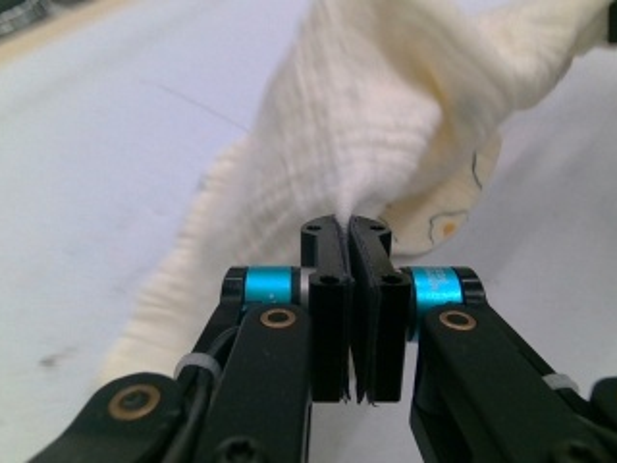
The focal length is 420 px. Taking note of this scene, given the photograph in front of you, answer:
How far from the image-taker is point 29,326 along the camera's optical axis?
194 mm

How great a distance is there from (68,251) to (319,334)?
0.627 feet

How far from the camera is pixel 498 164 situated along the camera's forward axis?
0.851ft

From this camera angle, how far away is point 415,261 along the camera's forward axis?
0.216 metres

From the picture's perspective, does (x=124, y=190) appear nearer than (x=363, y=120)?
No

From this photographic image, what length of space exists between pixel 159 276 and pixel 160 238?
2.5 cm

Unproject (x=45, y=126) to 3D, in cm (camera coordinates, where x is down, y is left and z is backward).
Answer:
(-7.3, 18.2, -28.4)

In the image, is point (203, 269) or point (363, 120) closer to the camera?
point (363, 120)

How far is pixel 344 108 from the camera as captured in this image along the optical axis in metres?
0.155

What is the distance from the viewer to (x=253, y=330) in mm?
68

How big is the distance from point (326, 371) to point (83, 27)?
40.7 cm

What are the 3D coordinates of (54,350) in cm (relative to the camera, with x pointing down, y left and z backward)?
(5.4, 11.5, -18.7)

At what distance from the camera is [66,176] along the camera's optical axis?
25.4 centimetres

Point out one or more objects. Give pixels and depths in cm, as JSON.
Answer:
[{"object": "cloth", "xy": [375, 124], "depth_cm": 15.2}]

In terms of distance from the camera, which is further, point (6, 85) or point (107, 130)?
point (6, 85)

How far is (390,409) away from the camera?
172mm

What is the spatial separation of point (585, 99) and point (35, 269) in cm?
36.8

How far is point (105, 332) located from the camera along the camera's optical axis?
0.629 ft
